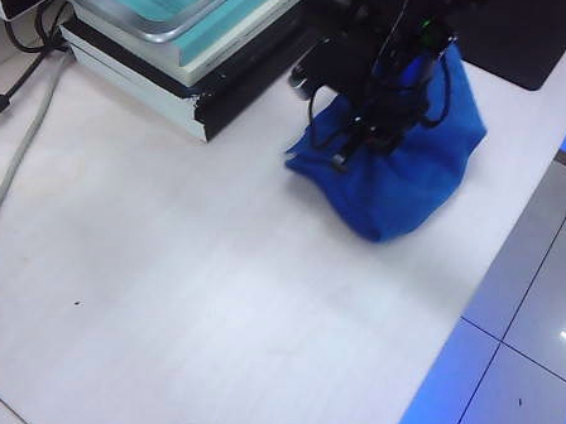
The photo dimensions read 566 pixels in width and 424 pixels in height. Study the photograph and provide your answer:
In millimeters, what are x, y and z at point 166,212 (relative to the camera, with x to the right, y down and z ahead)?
(-121, 1, 586)

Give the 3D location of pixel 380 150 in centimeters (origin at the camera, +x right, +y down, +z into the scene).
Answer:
(9.4, -5.9, 55.8)

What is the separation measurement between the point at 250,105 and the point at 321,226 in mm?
185

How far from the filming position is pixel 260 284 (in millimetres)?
547

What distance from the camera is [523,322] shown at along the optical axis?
137.7cm

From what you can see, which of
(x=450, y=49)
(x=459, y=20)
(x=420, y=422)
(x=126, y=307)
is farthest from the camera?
(x=420, y=422)

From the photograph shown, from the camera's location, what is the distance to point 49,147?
623mm

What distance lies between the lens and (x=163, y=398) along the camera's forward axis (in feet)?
1.58

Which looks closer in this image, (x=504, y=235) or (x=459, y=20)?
(x=504, y=235)

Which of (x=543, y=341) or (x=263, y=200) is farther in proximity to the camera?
(x=543, y=341)

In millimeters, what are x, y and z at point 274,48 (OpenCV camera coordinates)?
(-10, -195, 684)

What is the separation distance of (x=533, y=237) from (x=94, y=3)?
1.27 metres

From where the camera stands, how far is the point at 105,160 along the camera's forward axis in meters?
0.62

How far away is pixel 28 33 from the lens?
683mm

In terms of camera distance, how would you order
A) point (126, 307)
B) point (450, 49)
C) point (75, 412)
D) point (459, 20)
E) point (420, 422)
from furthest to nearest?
point (420, 422), point (459, 20), point (450, 49), point (126, 307), point (75, 412)

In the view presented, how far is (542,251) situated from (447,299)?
1.06 m

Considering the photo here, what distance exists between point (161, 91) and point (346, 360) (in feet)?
1.13

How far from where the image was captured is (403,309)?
543 millimetres

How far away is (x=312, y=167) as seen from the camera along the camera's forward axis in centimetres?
60.1

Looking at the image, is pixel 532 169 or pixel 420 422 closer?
pixel 532 169

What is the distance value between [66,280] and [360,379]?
28.5cm

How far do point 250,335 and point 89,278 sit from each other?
0.16 meters

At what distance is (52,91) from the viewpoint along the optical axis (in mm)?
669
